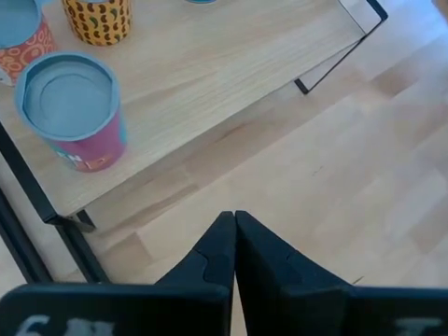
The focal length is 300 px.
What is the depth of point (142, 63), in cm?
30.4
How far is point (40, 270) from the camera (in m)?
0.355
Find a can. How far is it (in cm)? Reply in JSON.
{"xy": [66, 97], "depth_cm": 19.5}
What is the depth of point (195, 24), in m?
0.327
